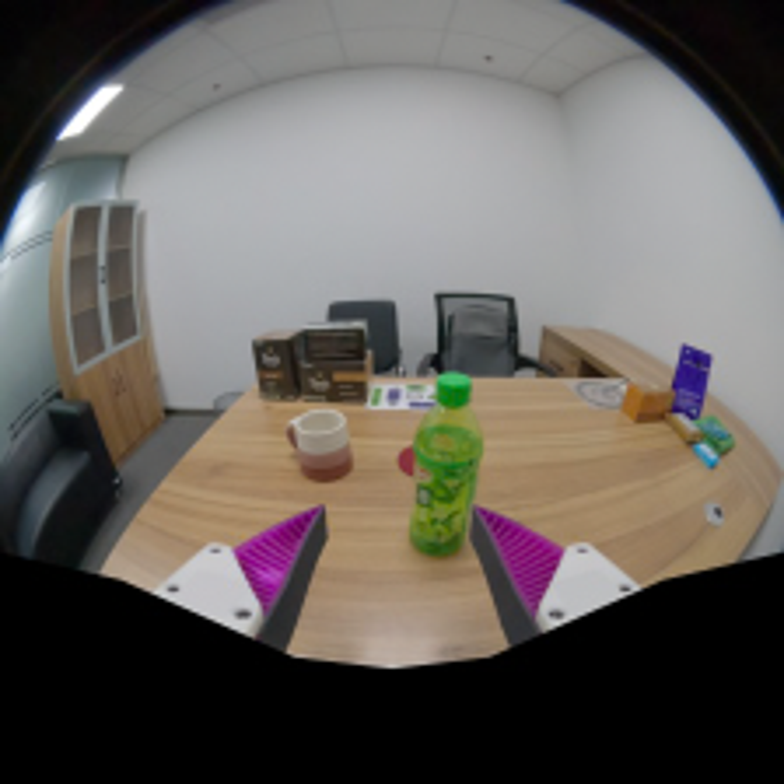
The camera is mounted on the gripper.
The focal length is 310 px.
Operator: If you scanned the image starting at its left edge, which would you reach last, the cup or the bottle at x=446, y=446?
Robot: the bottle
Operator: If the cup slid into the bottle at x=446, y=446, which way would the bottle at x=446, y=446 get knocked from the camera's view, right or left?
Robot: right
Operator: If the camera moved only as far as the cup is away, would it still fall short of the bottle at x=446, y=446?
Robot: no
